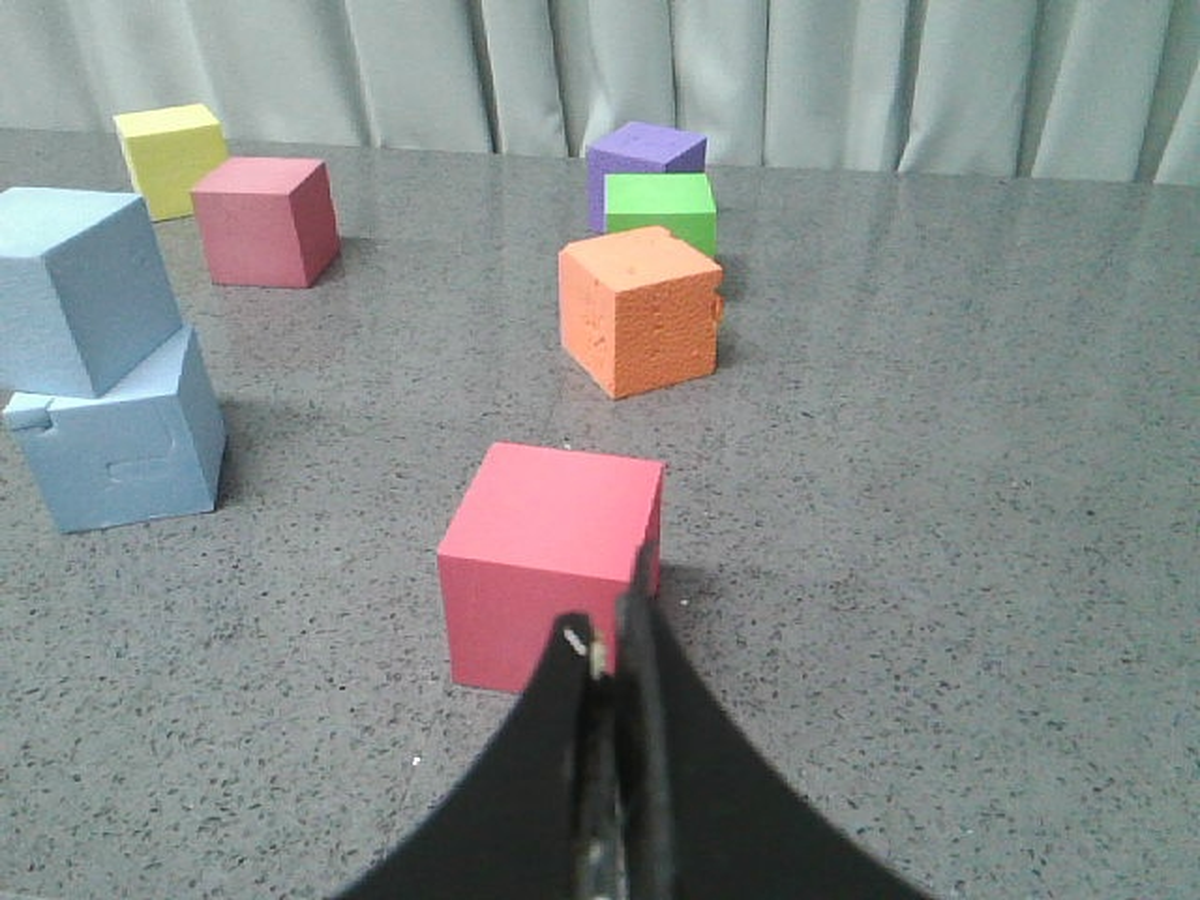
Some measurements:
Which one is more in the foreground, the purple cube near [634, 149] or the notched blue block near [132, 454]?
the notched blue block
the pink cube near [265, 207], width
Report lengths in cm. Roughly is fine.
8 cm
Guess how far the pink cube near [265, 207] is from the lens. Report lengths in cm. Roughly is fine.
54 cm
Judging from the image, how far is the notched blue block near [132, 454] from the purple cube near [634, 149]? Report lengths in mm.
366 mm
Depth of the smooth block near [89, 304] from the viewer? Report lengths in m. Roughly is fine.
0.35 m
